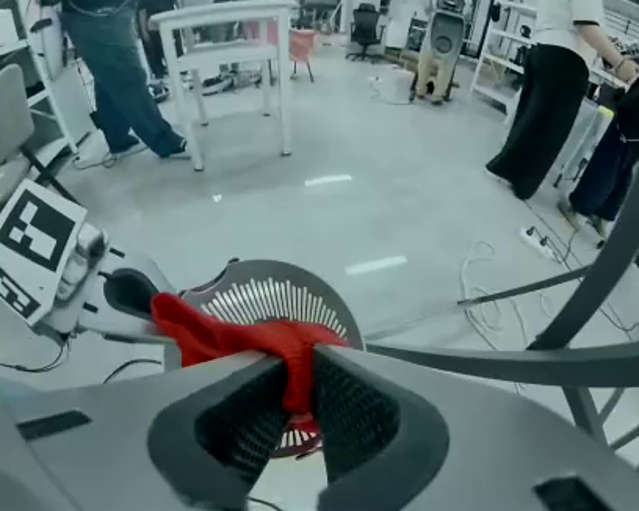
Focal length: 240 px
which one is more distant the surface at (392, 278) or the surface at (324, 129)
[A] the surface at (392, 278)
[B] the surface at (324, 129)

B

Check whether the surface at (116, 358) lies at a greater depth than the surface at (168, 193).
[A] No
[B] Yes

A

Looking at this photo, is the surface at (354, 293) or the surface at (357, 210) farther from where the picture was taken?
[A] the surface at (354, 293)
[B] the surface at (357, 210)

B

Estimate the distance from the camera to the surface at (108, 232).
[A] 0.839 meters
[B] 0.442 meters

A

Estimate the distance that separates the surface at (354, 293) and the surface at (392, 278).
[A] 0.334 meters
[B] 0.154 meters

B

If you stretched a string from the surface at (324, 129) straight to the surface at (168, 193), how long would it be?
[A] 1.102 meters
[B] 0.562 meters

A

